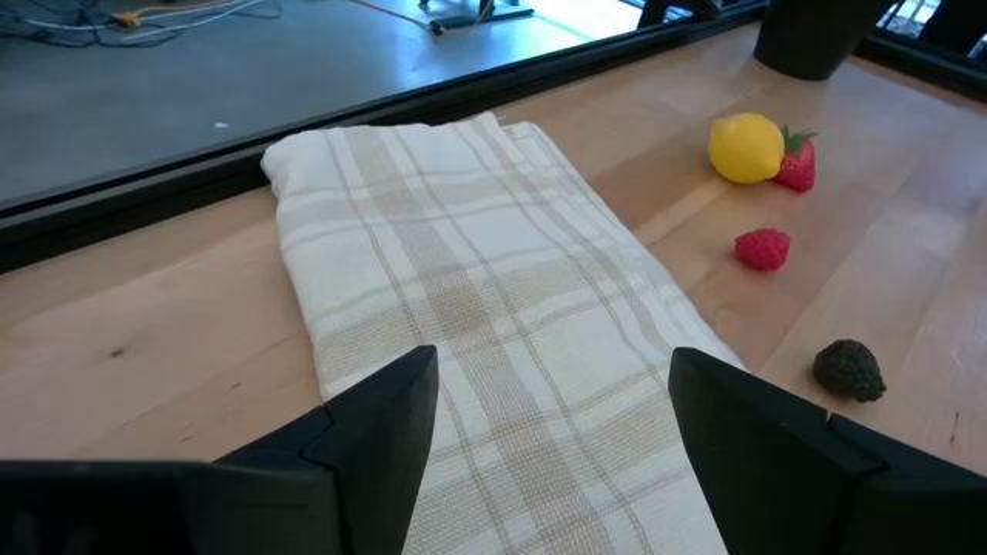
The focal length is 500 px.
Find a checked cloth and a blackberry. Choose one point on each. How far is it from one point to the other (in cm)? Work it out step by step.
Checked cloth: at (461, 278), depth: about 22.5 cm
Blackberry: at (848, 370), depth: about 22.3 cm
Gap across the image: about 18.0 cm
Depth gap = 22.5 - 22.3 = 0.2 cm
Straight-line distance = sqrt(gap across the image^2 + depth gap^2) = sqrt(18.0^2 + 0.2^2) = 18.0 cm
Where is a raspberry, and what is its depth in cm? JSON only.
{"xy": [762, 245], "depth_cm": 27.8}
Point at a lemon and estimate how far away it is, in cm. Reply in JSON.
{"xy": [745, 147], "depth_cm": 32.5}
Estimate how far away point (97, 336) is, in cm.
20.0
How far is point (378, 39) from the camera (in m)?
2.420
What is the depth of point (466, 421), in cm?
18.1
